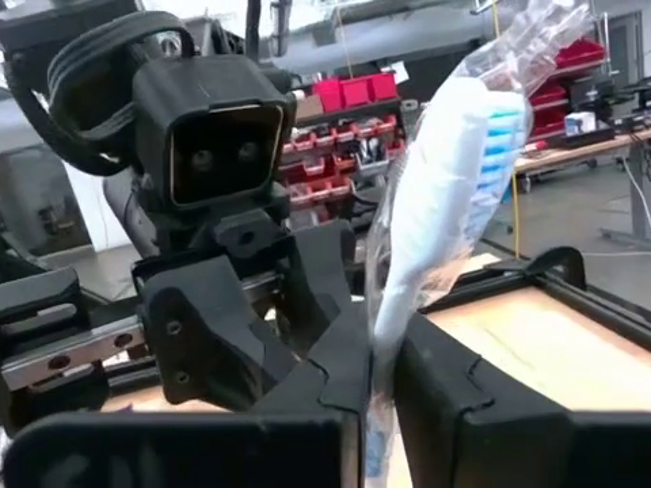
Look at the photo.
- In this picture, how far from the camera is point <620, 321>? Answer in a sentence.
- Point <620, 321> is at a depth of 48.7 cm.
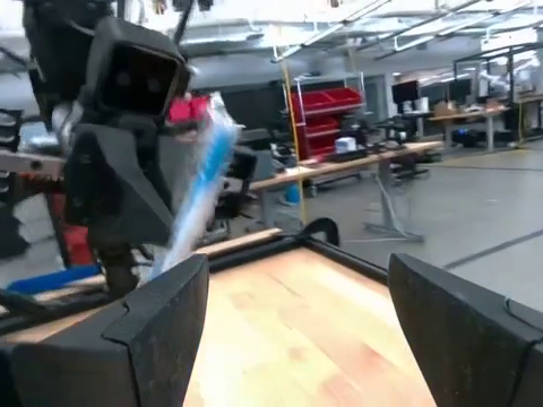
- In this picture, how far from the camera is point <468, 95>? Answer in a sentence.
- Point <468, 95> is at a depth of 543.8 cm.
